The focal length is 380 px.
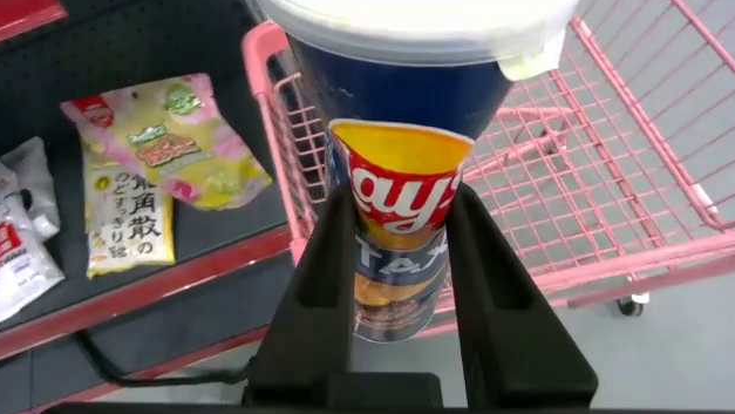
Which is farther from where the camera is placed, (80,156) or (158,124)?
(80,156)

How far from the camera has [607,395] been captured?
2.756 ft

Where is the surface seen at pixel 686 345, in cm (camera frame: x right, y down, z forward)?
(70.9, 30.8, 84.6)

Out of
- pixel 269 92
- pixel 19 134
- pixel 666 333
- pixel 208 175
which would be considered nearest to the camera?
pixel 269 92

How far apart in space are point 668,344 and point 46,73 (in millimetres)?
1278

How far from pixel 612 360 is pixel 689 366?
155 millimetres

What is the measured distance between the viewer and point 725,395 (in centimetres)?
81.0

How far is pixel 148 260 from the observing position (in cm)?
54.5

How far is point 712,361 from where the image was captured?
0.830m

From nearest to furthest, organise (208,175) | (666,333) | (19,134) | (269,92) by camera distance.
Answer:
(269,92) → (208,175) → (19,134) → (666,333)

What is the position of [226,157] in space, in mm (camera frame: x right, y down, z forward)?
(-174, -60, 471)

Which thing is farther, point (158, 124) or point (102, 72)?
point (102, 72)

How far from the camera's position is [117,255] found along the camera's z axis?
0.545m

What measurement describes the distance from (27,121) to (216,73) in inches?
12.06

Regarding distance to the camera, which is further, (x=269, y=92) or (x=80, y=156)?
(x=80, y=156)

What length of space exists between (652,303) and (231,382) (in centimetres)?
103.2

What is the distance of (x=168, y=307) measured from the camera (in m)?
0.961

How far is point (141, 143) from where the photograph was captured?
17.36 inches

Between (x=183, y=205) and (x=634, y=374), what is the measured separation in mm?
983

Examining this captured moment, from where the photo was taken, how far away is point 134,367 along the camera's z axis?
3.093ft

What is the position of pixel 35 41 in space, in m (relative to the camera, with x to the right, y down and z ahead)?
(-0.438, -0.219, 0.502)

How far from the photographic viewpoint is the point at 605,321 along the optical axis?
887 mm

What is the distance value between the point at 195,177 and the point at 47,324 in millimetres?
346
